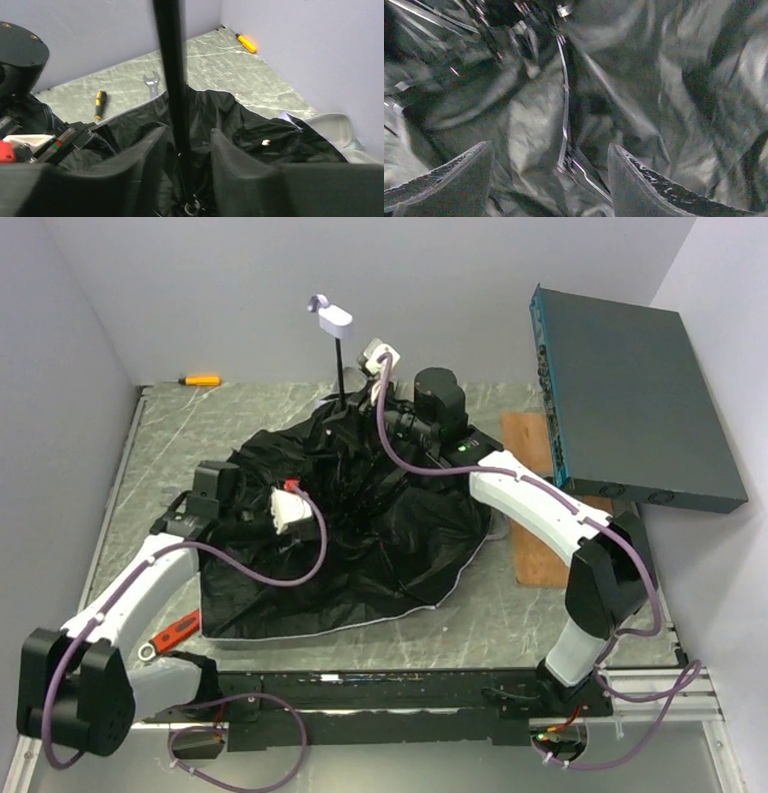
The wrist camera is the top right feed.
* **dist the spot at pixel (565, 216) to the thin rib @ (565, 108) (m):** 0.100
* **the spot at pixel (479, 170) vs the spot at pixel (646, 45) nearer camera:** spot at pixel (479, 170)
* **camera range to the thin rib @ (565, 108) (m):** 0.272
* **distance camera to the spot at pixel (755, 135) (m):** 0.239
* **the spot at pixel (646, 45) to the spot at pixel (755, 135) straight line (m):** 0.116
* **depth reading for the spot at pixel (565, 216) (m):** 0.263
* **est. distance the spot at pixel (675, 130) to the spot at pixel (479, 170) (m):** 0.182
